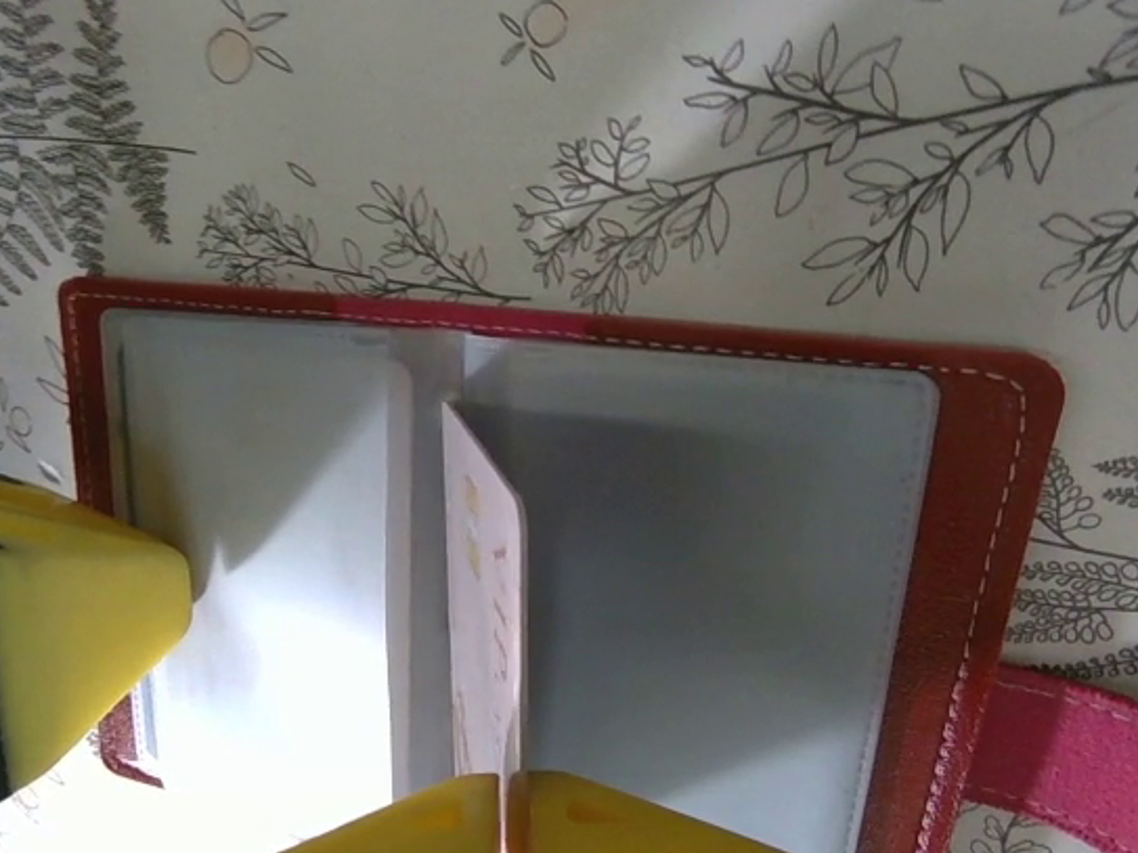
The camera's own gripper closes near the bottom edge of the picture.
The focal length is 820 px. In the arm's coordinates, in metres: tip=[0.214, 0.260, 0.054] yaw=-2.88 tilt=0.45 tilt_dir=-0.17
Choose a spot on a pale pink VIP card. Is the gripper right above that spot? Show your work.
Pale pink VIP card: pixel (485, 514)
Going straight down, the gripper lands at: (602, 681)
Gap right in the picture ≈ -0.008 m
Gap up in the picture ≈ 0.032 m
Picture right, in the arm's axes = (cos(yaw), sin(yaw)) = (cos(-2.88), sin(-2.88)) = (-0.966, -0.259)
Picture up, in the arm's axes = (-sin(yaw), cos(yaw)) = (0.259, -0.966)
Move = gap right * picture right + gap up * picture up = -0.008 * (-0.966, -0.259) + 0.032 * (0.259, -0.966) = (0.016, -0.029) m
Goal = tip + move = (0.214, 0.260) + (0.016, -0.029) = (0.230, 0.231) m
Length of the move = sqrt(0.016^2 + (-0.029)^2) = 0.033 m
Lined up (within 0.02 m)? 0.033 >= 0.02, so no
